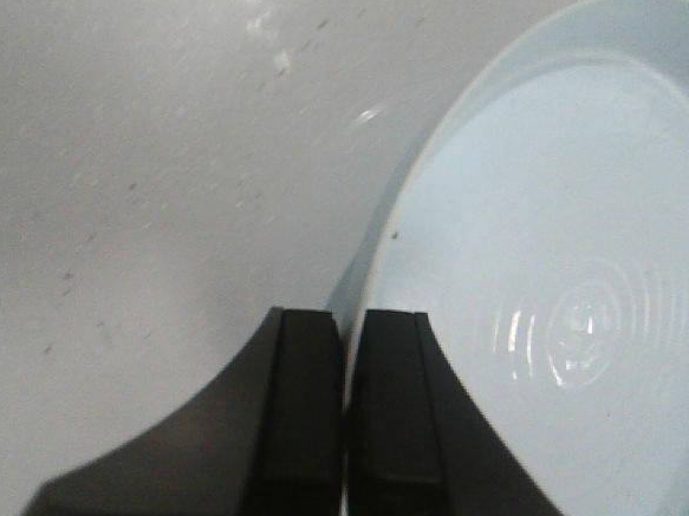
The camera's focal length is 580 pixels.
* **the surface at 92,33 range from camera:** 0.155 m
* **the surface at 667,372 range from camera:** 0.187 m
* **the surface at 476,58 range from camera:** 0.177 m
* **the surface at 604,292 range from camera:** 0.172 m
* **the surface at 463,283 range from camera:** 0.154 m
